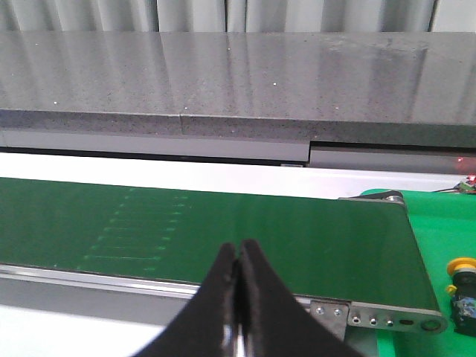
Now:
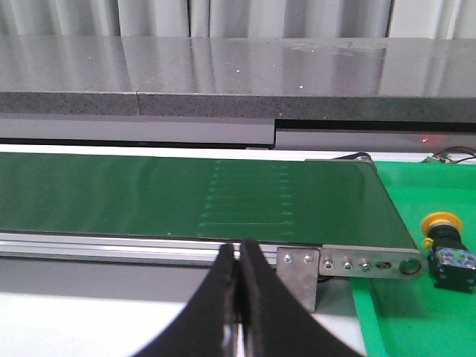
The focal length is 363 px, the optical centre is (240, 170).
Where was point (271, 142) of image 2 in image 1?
[306, 159]
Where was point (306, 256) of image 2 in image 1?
[337, 310]
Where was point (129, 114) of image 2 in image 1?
[173, 133]
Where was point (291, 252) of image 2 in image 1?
[323, 305]
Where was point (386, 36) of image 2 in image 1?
[429, 27]
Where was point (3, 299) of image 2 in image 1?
[77, 321]
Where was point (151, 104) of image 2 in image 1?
[193, 125]
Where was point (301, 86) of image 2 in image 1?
[337, 107]
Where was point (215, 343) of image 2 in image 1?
on the gripper
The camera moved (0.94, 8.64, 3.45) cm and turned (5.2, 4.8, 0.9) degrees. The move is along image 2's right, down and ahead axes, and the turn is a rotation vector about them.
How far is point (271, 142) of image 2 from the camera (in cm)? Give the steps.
Same point in image 1: (306, 159)
Lens distortion: small
Corrected for the turn = (306, 159) rotated by (-5.2, -4.8, -0.9) degrees = (275, 191)
Shift in y = 191 - 142 = 49 px
Pixels from centre = 191 - 170 = 21 px
Depth = (focal length · move down - pixels from centre · move ahead) / shift = (363 · 8.64 - 21 · 3.45) / 49 = (3136.32 - 72.45) / 49 = 3063.87 / 49 = 62.5 cm
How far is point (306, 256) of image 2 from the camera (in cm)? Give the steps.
Same point in image 1: (337, 310)
Lens distortion: small
Corrected for the turn = (337, 310) rotated by (-5.2, -4.8, -0.9) degrees = (311, 345)
Shift in y = 345 - 256 = 89 px
Pixels from centre = 345 - 170 = 175 px
Depth = (focal length · move down - pixels from centre · move ahead) / shift = (363 · 8.64 - 175 · 3.45) / 89 = (3136.32 - 603.75) / 89 = 2532.57 / 89 = 28.5 cm
